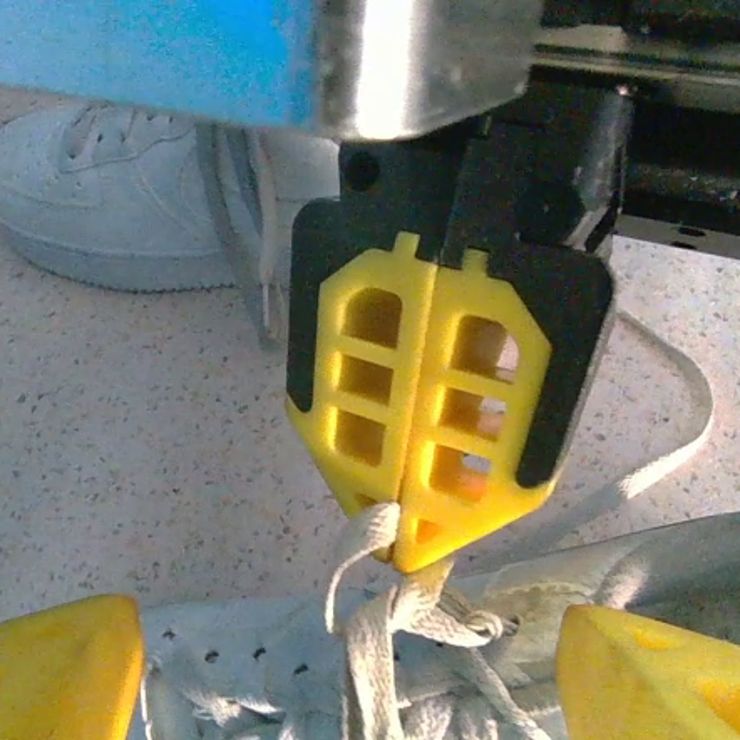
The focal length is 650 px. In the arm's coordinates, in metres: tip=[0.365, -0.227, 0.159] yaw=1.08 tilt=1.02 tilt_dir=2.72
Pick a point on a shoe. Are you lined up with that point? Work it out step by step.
Shoe: pixel (241, 687)
Where the gripper would land if it went straight down: (364, 665)
Error right in the image ≈ -0.034 m
Error up in the image ≈ 0.002 m
Image right, in the arm's axes = (cos(yaw), sin(yaw)) = (cos(1.08), sin(1.08)) = (0.471, 0.882)
Image up, in the arm's axes = (-sin(yaw), cos(yaw)) = (-0.882, 0.471)
Move = error right × image right + error up × image up = -0.034 × (0.471, 0.882) + 0.002 × (-0.882, 0.471) = (-0.018, -0.029) m
Target = tip + move = (0.365, -0.227) + (-0.018, -0.029) = (0.347, -0.256) m
Distance to move = √((-0.018)² + (-0.029)²) = 0.034 m
Lined up (within 0.02 m)? 0.034 ≥ 0.02, so no
